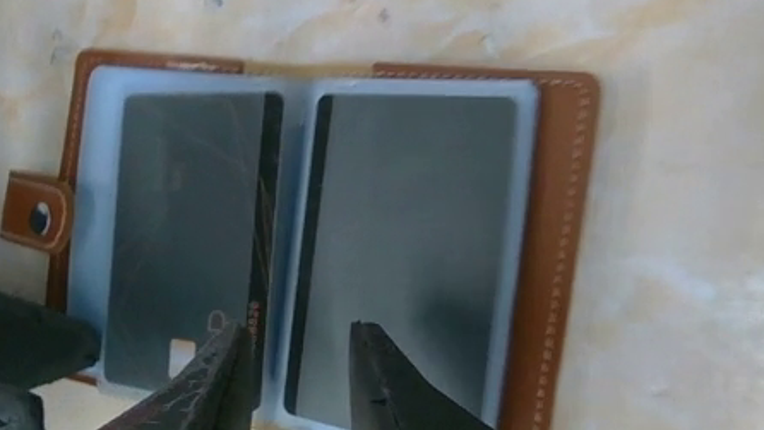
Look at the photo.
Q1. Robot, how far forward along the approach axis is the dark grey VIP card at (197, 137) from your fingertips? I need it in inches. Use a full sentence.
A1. Ignoring sideways offset, the dark grey VIP card at (197, 137) is ahead of the fingertips along the approach axis by 3.0 in.

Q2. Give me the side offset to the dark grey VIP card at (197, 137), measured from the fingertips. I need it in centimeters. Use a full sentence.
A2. I need to move sideways to line up with the dark grey VIP card at (197, 137), and the move is 3.1 cm left.

